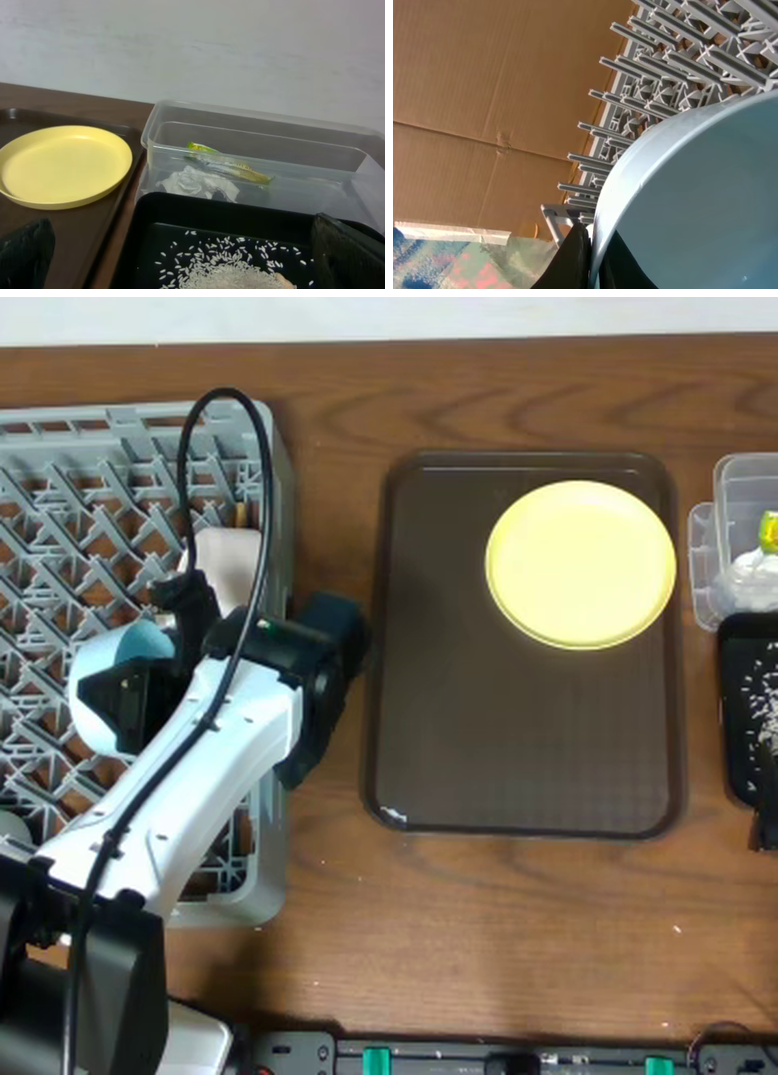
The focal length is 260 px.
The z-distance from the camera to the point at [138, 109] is 57.3 centimeters.
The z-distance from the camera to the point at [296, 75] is 56.0 centimeters.
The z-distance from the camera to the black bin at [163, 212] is 30.3 centimeters.
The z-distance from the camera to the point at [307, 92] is 57.6 centimeters.
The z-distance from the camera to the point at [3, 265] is 6.8 centimeters.
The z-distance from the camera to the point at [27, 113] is 46.2 centimeters.
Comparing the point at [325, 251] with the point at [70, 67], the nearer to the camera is the point at [325, 251].
